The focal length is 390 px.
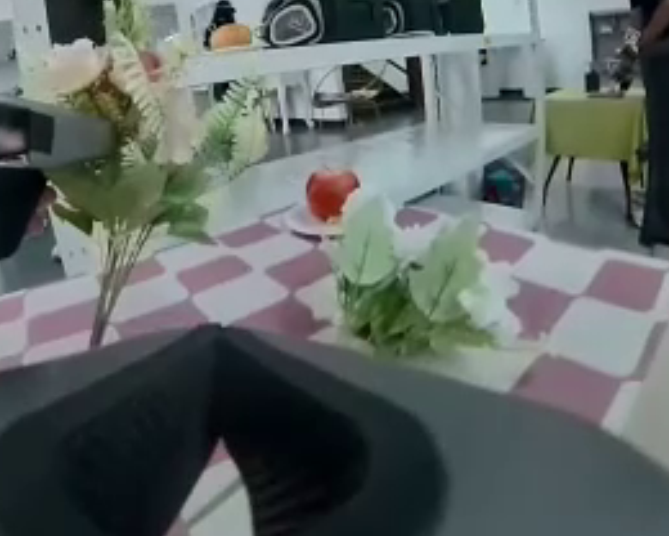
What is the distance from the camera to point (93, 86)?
0.180 m

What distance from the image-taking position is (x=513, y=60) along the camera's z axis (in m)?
4.434

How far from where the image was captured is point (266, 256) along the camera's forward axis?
501 mm

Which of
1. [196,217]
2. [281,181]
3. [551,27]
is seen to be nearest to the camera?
[196,217]

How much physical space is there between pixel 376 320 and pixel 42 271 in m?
1.862

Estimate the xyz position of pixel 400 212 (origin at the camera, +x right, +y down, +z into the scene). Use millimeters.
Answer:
(97, -78, 583)

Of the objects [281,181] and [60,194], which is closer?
[60,194]

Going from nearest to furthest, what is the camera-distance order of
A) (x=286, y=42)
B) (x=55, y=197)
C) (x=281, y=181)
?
(x=55, y=197) < (x=286, y=42) < (x=281, y=181)

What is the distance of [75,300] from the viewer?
0.404 m

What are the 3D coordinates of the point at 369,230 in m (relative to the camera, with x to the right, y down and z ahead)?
(0.028, -0.029, 0.318)

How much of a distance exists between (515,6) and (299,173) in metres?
4.647

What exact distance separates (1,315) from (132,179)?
32.9 cm

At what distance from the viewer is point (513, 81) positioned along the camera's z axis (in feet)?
15.001

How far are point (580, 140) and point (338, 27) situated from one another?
71.94 inches

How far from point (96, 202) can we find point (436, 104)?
2.171 meters

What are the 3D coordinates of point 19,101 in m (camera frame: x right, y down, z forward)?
(-0.143, -0.068, 0.128)

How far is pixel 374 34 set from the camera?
1013 millimetres

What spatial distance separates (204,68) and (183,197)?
46.6cm

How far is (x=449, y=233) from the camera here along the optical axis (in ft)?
0.908

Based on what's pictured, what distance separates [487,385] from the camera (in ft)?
0.964

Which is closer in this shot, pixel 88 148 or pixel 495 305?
pixel 88 148

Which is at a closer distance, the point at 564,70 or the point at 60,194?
the point at 60,194

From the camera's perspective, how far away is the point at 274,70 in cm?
67.9
